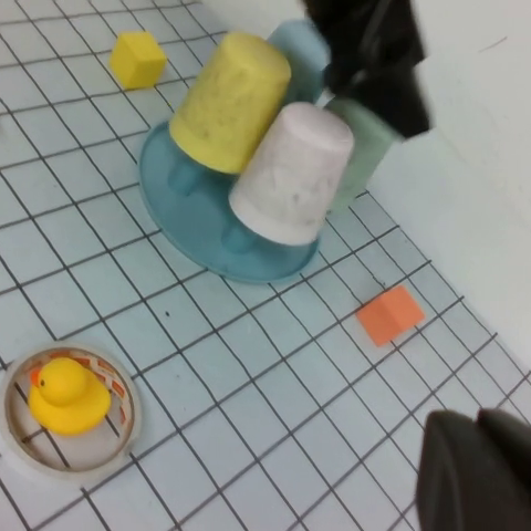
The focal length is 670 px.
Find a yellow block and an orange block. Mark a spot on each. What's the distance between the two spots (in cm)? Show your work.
Yellow block: at (136, 61), depth ≈ 60.2 cm
Orange block: at (392, 312), depth ≈ 58.9 cm
Offset across the image ≈ 31.8 cm
Depth offset = 60.2 − 58.9 = 1.3 cm
Distance = √(offset across the image² + depth offset²) = √(31.8² + 1.3²) = 31.8 cm
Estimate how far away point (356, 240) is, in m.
0.67
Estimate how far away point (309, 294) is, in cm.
60.1
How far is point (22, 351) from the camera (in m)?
0.45
